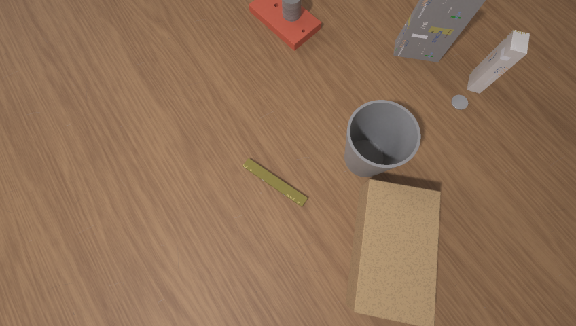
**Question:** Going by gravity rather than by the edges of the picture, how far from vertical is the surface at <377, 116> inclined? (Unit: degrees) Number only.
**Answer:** 8

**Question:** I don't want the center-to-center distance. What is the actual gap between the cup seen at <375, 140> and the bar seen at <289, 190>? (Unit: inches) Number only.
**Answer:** 2.5

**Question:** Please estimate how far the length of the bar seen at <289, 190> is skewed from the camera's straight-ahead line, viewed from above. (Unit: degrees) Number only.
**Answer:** 52

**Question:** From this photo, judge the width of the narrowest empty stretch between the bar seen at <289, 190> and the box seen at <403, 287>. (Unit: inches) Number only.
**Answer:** 2.4

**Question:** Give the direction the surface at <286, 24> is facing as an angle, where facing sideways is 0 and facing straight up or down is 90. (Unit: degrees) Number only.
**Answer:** 89

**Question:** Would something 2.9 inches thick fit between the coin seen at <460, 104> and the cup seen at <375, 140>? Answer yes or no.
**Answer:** yes

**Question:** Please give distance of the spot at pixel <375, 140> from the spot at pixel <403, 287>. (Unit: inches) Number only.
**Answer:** 6.8

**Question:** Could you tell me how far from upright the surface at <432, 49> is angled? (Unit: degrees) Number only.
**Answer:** 0

